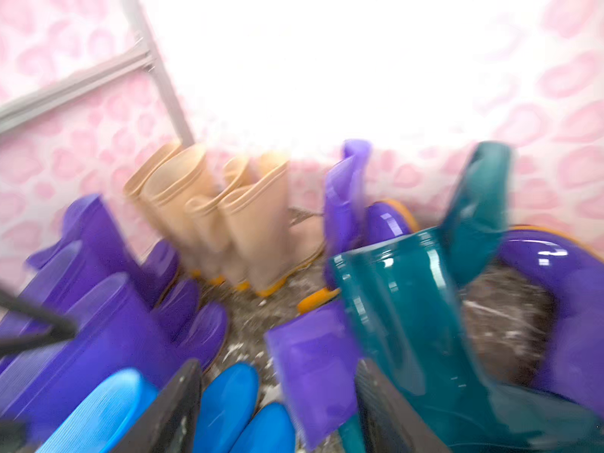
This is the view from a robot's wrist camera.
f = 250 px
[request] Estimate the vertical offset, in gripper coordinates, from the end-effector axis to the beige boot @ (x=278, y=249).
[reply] down: 6.7 in
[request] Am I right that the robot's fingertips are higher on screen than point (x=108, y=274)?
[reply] no
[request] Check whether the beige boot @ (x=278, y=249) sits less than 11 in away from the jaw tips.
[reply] no
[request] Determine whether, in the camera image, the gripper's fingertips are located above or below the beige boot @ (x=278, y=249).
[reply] below
